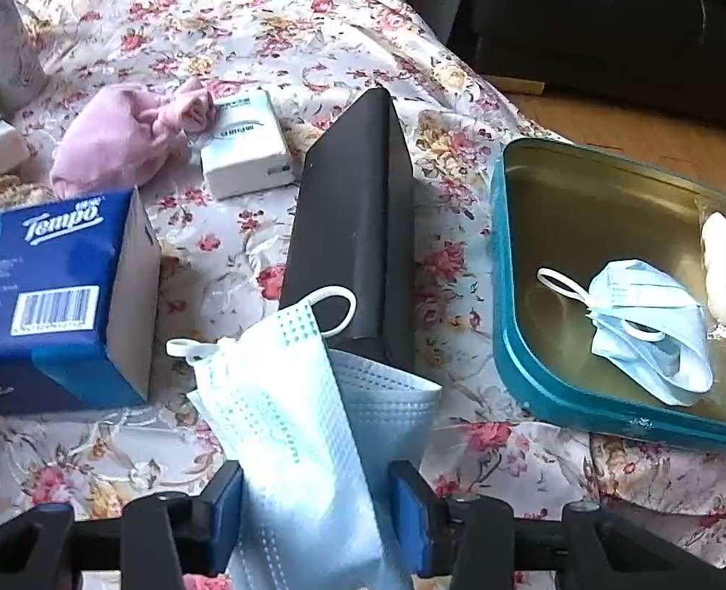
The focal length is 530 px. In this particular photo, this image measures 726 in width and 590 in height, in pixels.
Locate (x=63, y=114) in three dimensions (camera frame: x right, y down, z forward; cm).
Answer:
(-23.9, -15.2, 37.6)

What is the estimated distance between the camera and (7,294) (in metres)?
0.197

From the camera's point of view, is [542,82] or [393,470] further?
[542,82]

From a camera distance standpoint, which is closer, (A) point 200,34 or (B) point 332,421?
(B) point 332,421

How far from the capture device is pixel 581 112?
1.069 metres

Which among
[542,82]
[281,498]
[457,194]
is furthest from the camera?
[542,82]

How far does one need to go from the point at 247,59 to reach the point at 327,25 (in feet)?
0.290

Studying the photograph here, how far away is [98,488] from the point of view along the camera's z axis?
0.208 meters

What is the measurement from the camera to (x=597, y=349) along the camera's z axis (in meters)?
0.263

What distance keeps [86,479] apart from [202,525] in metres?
0.157

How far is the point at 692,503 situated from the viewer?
10.31 inches

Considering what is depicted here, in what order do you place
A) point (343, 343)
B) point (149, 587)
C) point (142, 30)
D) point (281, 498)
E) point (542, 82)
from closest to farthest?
point (149, 587) < point (281, 498) < point (343, 343) < point (142, 30) < point (542, 82)

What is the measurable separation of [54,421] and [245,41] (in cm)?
35.7

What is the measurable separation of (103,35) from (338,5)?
0.748ft

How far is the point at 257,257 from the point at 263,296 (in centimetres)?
2.7

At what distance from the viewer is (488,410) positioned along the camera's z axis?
0.243 metres

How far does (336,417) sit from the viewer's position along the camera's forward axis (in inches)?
4.74

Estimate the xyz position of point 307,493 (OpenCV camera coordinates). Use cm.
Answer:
(-1.2, 4.5, 11.7)

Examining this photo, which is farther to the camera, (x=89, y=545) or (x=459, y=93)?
(x=459, y=93)

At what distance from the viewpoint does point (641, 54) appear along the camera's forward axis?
3.111 feet

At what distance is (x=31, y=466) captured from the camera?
0.690 ft

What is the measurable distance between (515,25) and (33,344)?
101.4cm

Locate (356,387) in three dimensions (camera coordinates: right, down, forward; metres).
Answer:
(-0.001, 0.023, 0.133)
